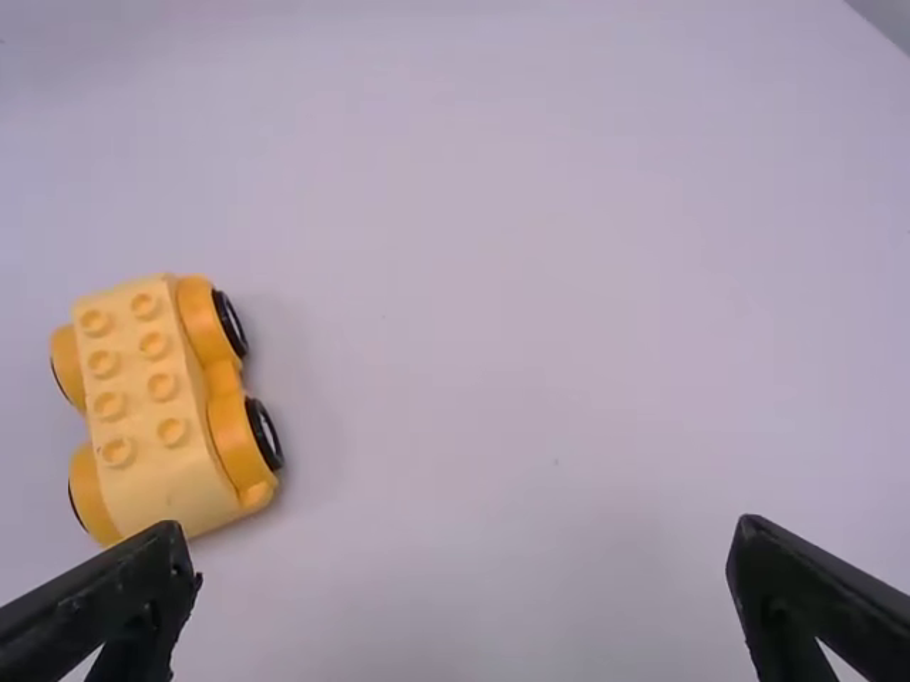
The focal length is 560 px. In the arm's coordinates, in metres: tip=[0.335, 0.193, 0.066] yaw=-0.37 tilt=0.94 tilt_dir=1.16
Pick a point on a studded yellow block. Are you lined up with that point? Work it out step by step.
Studded yellow block: at (152, 363)
Where the gripper would land, going straight down: (446, 596)
Error right in the picture ≈ -0.095 m
Error up in the picture ≈ 0.065 m
Picture right, in the arm's axes = (cos(yaw), sin(yaw)) = (cos(-0.37), sin(-0.37)) = (0.932, -0.362)
Picture up, in the arm's axes = (-sin(yaw), cos(yaw)) = (0.362, 0.932)
Move = error right × picture right + error up × picture up = -0.095 × (0.932, -0.362) + 0.065 × (0.362, 0.932) = (-0.065, 0.095) m
Goal = tip + move = (0.335, 0.193) + (-0.065, 0.095) = (0.270, 0.288) m
Distance to move = √((-0.065)² + 0.095²) = 0.115 m
Lined up (within 0.02 m)? 0.115 ≥ 0.02, so no
